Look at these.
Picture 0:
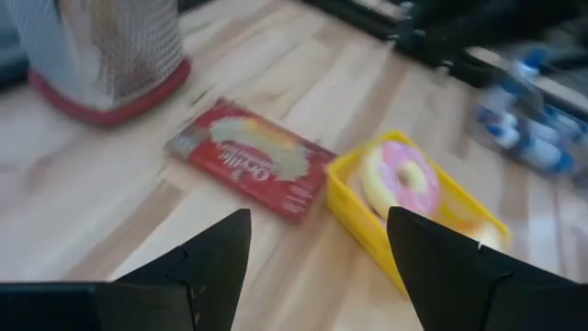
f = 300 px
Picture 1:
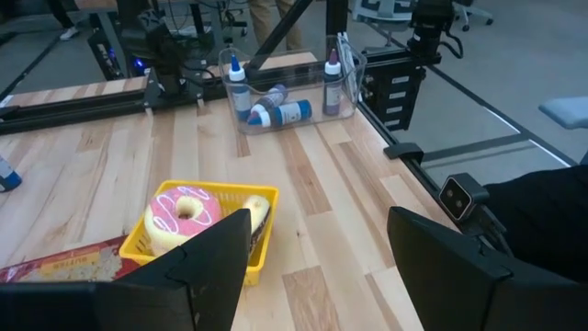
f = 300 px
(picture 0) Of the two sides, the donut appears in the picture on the right.
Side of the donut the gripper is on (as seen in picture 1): right
